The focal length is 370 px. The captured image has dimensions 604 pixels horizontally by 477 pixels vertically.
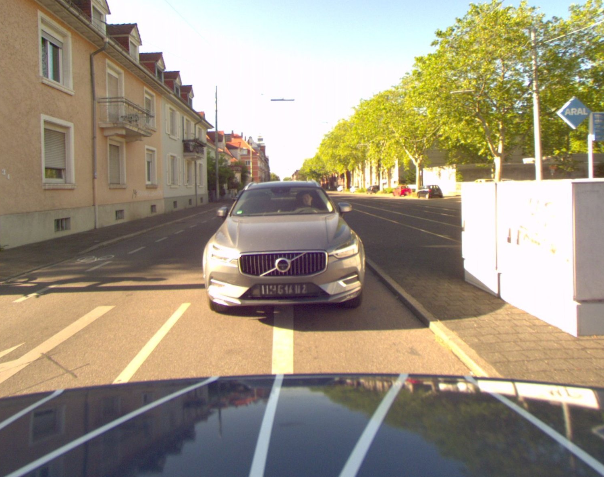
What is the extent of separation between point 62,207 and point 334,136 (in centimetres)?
6829

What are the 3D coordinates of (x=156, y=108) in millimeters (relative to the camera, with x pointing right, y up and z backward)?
(-8430, 7426, -19793)

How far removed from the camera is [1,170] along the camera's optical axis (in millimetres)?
8809

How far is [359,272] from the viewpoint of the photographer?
13.8ft

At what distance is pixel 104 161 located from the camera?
1415 centimetres

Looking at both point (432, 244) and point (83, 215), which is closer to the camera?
point (432, 244)

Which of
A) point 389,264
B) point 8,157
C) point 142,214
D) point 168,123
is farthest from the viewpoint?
point 168,123

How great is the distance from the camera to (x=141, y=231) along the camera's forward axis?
14.0m

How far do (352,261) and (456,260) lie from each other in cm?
425

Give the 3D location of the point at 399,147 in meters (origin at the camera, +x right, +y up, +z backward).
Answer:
(13.14, 12.56, -50.15)

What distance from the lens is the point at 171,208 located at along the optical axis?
74.6ft

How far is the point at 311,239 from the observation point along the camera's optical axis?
14.2 feet

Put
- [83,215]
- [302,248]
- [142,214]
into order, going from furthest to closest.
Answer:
[142,214], [83,215], [302,248]

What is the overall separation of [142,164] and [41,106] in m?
7.91

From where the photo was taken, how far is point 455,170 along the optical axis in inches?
1702

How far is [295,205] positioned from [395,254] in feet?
8.54

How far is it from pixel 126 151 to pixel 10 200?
7.47 meters

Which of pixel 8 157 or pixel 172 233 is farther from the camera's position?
pixel 172 233

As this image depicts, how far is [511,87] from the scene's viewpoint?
102 feet

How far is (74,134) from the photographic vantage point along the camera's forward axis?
39.1 feet

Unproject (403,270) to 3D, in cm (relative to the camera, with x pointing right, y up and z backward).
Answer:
(179, -54, -687)

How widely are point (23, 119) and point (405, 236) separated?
37.4 feet

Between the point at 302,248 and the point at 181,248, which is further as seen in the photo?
the point at 181,248
